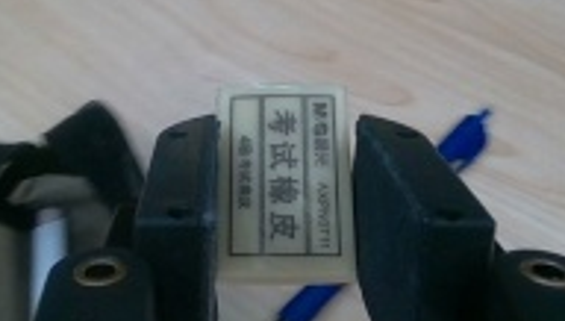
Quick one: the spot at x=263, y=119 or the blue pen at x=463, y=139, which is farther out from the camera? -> The blue pen at x=463, y=139
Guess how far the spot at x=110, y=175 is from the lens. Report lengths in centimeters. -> 20.9 cm
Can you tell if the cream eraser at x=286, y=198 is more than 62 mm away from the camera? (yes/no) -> Yes
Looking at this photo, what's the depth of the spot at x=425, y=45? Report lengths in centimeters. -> 31.8 cm
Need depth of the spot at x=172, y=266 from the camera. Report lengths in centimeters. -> 7.9 cm
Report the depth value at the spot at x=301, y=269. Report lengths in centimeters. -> 10.4 cm
